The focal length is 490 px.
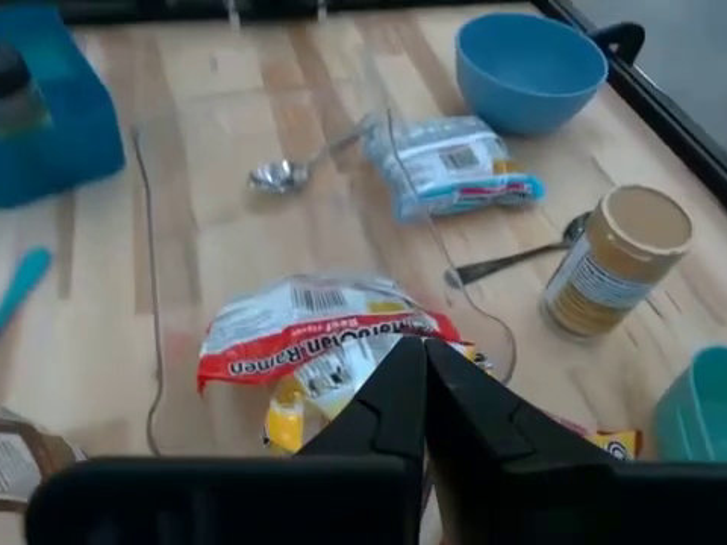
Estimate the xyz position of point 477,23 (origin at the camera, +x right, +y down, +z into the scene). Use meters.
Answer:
(0.119, -0.258, 0.507)

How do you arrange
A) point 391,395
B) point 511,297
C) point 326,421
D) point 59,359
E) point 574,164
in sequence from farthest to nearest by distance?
point 574,164 > point 511,297 > point 59,359 > point 326,421 > point 391,395

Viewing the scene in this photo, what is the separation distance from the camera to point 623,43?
1.990ft

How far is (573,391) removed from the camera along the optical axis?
1.117 ft

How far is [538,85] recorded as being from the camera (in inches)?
20.92

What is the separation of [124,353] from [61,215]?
0.482ft

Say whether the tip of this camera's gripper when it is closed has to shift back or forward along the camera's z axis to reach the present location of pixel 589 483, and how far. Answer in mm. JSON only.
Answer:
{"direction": "back", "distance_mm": 71}

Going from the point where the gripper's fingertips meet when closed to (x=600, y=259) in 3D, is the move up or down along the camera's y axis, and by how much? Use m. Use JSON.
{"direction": "up", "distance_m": 0.027}

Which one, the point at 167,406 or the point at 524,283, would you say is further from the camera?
the point at 524,283

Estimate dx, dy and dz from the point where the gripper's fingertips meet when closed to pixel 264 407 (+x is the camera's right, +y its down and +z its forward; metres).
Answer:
(-0.078, 0.069, 0.212)

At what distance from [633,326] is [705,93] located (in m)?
2.536

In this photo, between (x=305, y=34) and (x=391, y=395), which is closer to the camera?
(x=391, y=395)

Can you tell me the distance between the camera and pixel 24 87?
36.1 centimetres

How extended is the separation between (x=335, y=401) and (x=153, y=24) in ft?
1.839

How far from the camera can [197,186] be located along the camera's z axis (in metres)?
0.435

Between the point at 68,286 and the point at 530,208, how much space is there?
384 millimetres

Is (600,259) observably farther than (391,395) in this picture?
Yes

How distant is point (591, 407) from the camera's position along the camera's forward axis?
0.334 metres

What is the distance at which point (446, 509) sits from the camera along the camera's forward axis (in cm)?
8.2

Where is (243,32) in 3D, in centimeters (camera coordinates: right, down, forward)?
(-14.3, -28.6, 59.1)

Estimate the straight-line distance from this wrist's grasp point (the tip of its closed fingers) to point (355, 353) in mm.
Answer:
119

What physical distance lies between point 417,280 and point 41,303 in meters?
0.274

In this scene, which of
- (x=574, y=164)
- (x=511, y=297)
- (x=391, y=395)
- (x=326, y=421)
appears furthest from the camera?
(x=574, y=164)

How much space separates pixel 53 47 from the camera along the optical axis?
0.482 metres

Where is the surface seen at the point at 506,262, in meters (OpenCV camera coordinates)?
(0.119, -0.008, 0.407)

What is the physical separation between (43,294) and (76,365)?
0.068m

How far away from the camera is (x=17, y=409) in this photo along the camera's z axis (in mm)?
309
